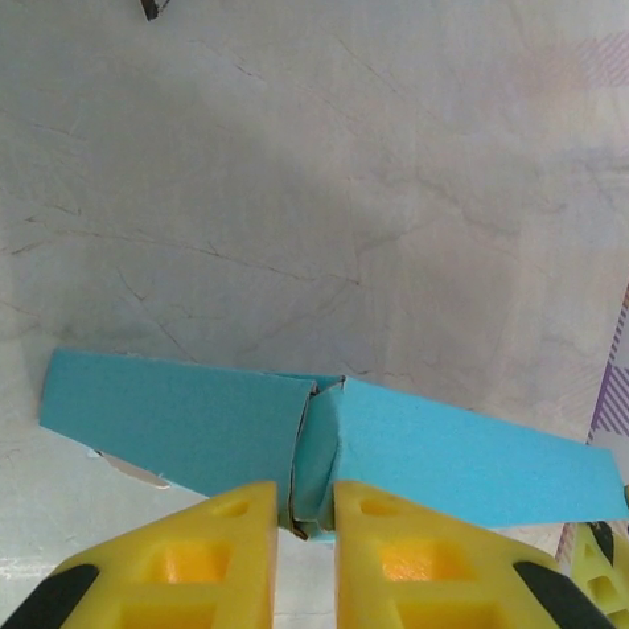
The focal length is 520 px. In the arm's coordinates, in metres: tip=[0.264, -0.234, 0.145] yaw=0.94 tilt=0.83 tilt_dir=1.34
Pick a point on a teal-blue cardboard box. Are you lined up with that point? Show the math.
Teal-blue cardboard box: pixel (185, 424)
Spot straight below the gripper: (51, 377)
Gap right in the image ≈ 0.010 m
Gap up in the image ≈ -0.002 m
Image right, in the arm's axes = (cos(yaw), sin(yaw)) = (cos(0.94), sin(0.94)) = (0.590, 0.808)
Image up, in the arm's axes = (-sin(yaw), cos(yaw)) = (-0.808, 0.590)
Move = gap right * image right + gap up * image up = 0.010 * (0.590, 0.808) + (-0.002) * (-0.808, 0.590) = (0.008, 0.007) m
Goal = tip + move = (0.264, -0.234) + (0.008, 0.007) = (0.272, -0.227) m
Distance to move = sqrt(0.008^2 + 0.007^2) = 0.011 m
Lined up (within 0.02 m)? 0.011 < 0.02, so yes
